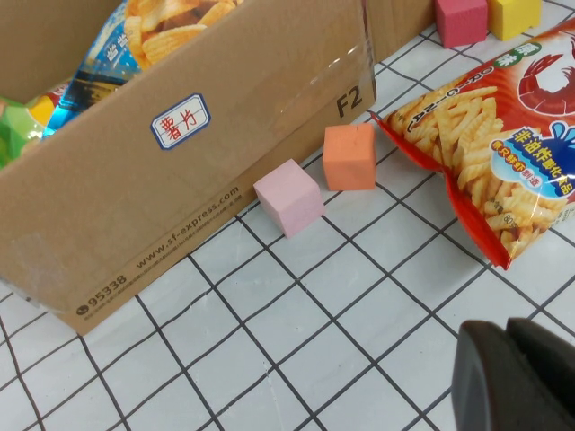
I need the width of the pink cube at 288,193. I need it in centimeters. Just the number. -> 4.3
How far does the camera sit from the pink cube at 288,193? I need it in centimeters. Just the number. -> 38.5
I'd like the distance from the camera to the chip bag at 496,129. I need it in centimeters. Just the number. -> 34.4
